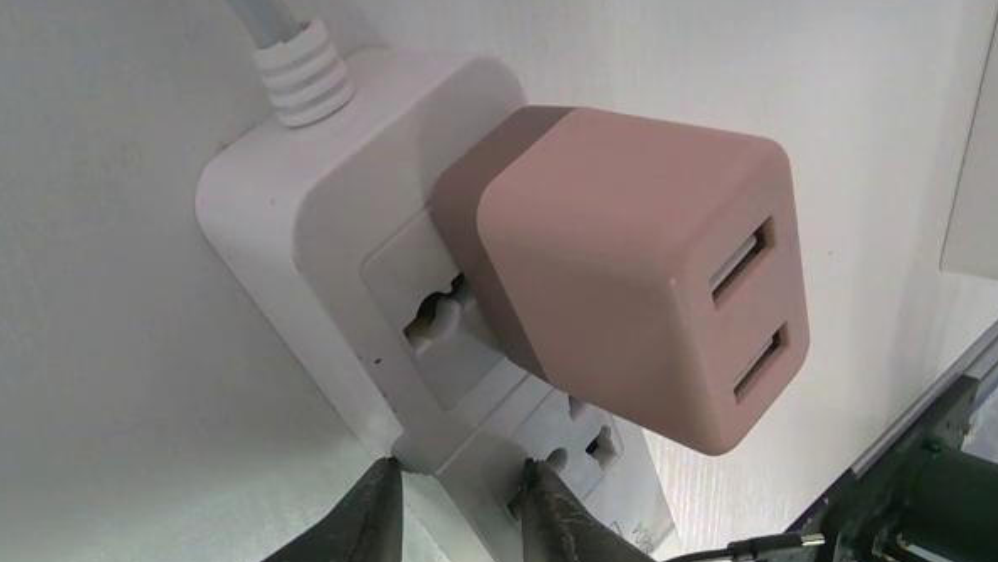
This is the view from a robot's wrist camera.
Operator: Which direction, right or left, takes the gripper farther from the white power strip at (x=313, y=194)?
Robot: right
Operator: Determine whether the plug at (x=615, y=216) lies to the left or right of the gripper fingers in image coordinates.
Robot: right
